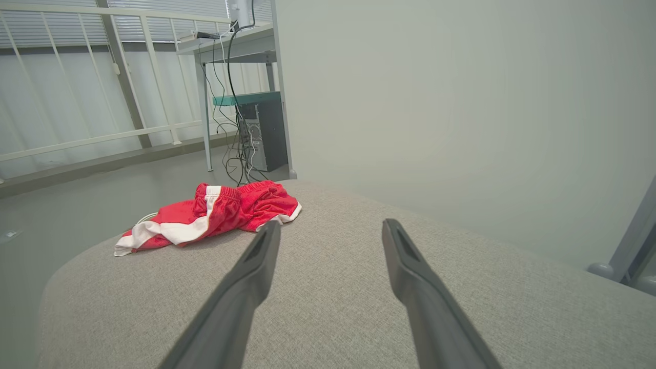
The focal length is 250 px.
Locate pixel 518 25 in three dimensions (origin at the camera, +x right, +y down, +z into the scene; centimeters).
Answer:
(34.3, -32.2, 43.8)

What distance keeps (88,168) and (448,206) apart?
2407 millimetres

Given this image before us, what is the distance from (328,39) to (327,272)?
27.60 inches

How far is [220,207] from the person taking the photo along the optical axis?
0.329m

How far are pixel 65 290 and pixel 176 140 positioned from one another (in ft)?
7.376

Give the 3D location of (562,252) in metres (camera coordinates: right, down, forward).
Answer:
(0.485, 0.099, 0.507)

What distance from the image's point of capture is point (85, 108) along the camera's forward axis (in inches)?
68.15

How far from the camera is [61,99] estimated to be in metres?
1.624

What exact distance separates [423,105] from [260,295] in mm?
639

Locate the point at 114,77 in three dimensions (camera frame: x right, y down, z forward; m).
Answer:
(-1.560, -0.931, 1.789)

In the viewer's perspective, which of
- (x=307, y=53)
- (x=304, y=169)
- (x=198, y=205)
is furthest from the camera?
(x=304, y=169)

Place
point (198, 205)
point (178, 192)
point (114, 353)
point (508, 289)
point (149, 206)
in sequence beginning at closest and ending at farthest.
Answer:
point (114, 353) → point (508, 289) → point (198, 205) → point (149, 206) → point (178, 192)

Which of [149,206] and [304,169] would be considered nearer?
[304,169]

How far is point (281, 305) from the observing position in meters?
0.241

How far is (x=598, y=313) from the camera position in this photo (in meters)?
0.218

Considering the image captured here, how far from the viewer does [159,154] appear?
2.118 meters

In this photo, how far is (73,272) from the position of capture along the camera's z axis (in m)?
0.320

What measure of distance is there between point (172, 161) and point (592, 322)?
2.563 metres

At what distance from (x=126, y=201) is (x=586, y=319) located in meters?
1.934

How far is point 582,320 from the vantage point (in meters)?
0.212

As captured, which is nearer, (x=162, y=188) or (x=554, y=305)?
(x=554, y=305)

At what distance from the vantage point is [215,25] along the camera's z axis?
199.6 cm

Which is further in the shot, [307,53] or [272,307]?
[307,53]
